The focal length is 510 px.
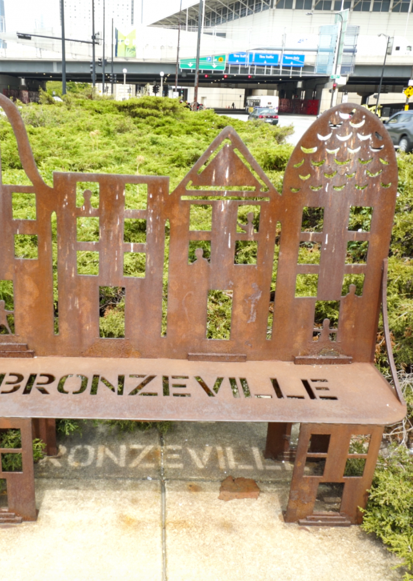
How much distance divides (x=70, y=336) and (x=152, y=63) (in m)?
46.2

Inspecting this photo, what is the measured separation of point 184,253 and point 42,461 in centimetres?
145

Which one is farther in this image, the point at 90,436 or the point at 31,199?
the point at 31,199

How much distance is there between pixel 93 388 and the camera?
125 inches

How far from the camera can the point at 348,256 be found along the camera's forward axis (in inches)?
159

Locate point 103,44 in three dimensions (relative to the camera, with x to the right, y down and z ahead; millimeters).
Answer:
(-7786, -18622, 38875)

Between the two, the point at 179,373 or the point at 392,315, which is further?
the point at 392,315

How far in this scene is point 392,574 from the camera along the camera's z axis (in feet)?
7.39

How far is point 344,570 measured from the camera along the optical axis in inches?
89.0

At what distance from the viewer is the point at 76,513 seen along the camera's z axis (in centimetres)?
253

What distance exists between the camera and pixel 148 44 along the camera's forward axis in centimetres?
4650

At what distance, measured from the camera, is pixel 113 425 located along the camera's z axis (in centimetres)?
322

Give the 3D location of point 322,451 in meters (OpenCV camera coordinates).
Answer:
(0.68, 0.95, 3.02)

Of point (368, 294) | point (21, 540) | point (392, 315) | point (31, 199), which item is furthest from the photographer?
point (31, 199)

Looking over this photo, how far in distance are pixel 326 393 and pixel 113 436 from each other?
140 cm

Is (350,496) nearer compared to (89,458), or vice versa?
(350,496)

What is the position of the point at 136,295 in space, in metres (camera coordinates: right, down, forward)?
(-0.37, 0.03, 2.74)

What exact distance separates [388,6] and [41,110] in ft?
172

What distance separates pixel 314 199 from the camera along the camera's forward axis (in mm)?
2684

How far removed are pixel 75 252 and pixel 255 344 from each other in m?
1.08

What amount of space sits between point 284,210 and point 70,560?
76.0 inches

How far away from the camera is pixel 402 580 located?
87.1 inches

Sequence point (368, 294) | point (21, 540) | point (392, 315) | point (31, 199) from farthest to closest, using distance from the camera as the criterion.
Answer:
point (31, 199)
point (392, 315)
point (368, 294)
point (21, 540)
